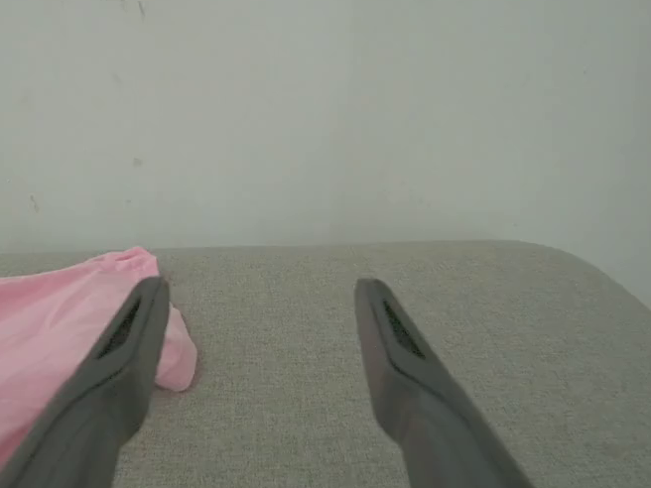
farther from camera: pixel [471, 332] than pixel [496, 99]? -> Nope.
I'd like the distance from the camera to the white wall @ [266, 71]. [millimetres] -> 485
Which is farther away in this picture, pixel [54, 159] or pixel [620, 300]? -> pixel [54, 159]
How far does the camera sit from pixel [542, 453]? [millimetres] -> 267
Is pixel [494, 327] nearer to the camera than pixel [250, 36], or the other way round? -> pixel [494, 327]
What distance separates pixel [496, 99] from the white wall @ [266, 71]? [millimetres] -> 244
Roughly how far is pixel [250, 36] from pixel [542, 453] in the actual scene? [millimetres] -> 411
